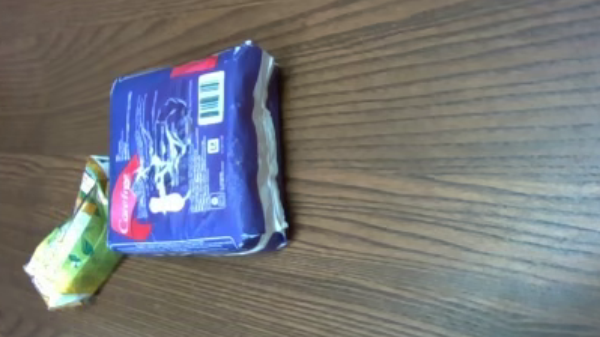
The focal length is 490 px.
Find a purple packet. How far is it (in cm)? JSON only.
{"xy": [196, 127], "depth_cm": 30.5}
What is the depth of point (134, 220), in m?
0.329
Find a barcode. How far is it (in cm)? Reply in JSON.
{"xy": [212, 80], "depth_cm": 30.3}
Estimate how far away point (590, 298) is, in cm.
25.1
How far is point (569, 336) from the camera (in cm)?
25.4
